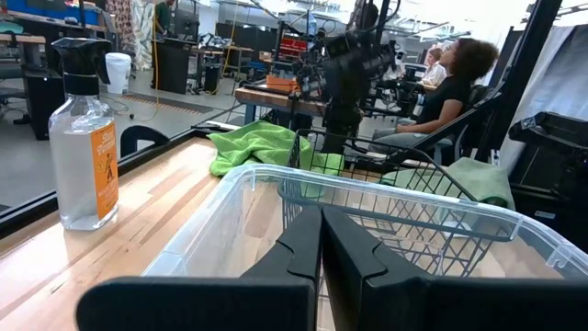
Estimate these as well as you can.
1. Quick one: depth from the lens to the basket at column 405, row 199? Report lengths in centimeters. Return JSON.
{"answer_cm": 25.7}
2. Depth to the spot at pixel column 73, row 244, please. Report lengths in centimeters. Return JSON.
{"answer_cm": 35.3}
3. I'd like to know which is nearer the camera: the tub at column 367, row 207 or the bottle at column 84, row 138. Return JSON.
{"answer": "tub"}
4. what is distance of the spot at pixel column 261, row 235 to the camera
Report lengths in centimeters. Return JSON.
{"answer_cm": 27.6}
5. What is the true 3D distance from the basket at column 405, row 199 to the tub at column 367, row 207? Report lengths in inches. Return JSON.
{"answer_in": 1.3}
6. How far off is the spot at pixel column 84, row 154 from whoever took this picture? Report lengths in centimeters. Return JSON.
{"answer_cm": 33.4}
